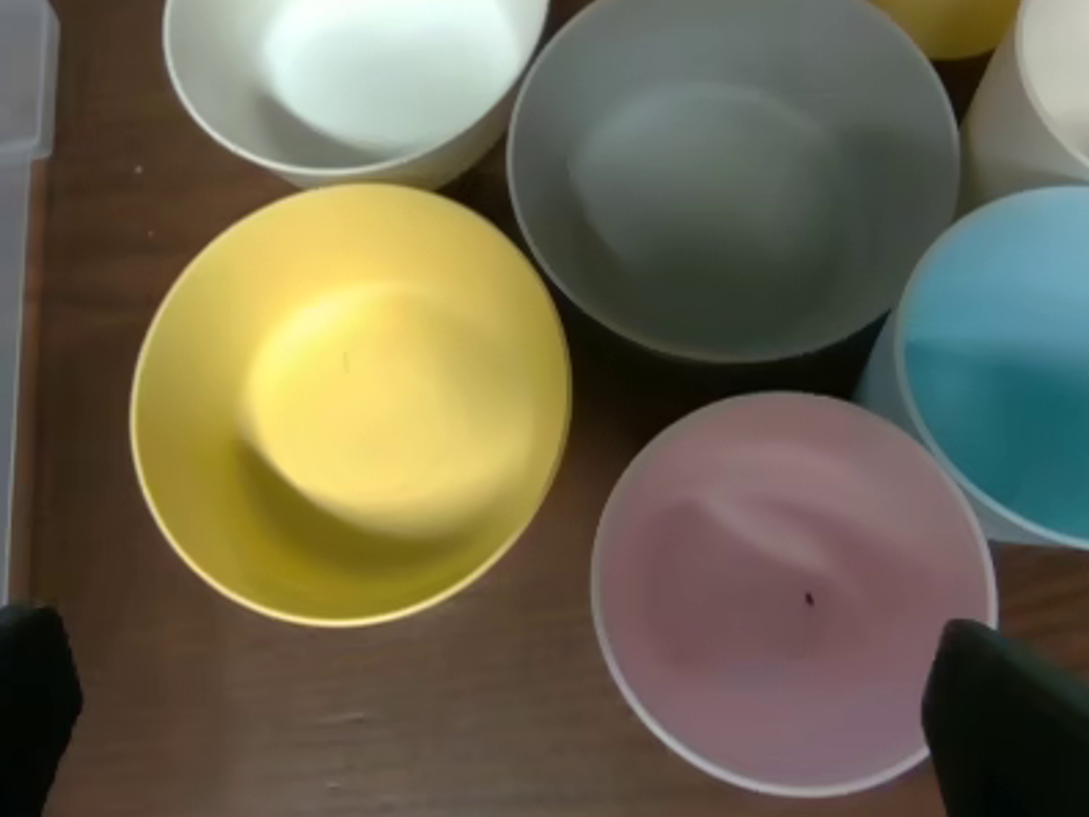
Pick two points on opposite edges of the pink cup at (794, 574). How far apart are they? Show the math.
Physical size ≈ 7.6 cm
Opposite edges: (695, 765), (876, 418)
Apparent size = √((876 − 695)² + (765 − 418)²) = 391 px
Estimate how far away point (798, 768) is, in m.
0.169
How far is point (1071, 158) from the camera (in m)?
0.190
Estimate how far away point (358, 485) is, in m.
0.271
